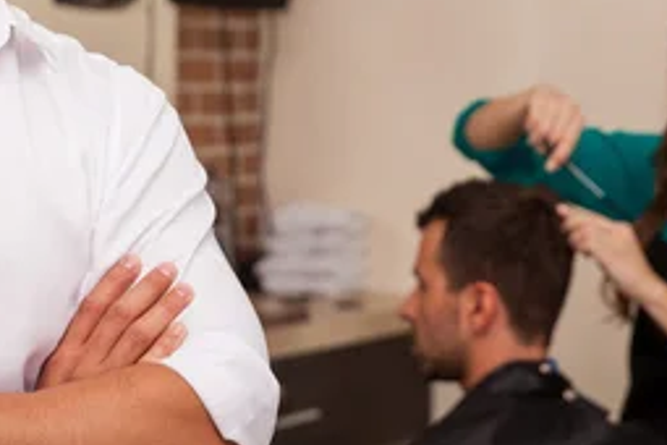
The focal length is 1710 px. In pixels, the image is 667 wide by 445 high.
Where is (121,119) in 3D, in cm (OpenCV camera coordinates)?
(-19, -9, 153)

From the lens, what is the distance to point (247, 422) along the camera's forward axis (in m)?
1.43

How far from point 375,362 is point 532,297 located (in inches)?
44.3

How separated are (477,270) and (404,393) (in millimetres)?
1224

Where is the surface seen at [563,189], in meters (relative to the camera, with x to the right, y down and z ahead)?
(0.42, -0.06, 3.14)

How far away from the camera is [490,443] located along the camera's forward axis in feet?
8.22

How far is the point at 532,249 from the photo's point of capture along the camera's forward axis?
8.77 ft

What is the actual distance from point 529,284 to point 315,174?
64.0 inches

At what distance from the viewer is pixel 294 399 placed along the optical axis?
3.49m

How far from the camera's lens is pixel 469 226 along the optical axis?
2.71m

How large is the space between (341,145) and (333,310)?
1.61ft

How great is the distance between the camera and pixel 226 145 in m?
4.21

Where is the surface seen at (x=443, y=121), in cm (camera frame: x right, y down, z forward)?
(25, -23, 398)

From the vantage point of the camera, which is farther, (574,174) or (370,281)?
(370,281)

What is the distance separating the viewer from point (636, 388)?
2872 mm

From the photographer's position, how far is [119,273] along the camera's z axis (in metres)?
1.47

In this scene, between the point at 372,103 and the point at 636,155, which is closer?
the point at 636,155

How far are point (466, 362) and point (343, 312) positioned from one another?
117cm

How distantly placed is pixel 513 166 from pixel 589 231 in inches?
16.6

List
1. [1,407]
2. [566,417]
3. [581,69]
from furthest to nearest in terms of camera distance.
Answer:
[581,69]
[566,417]
[1,407]

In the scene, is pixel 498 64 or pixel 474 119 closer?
pixel 474 119

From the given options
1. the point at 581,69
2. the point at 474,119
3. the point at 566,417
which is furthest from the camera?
the point at 581,69

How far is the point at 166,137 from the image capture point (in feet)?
5.07
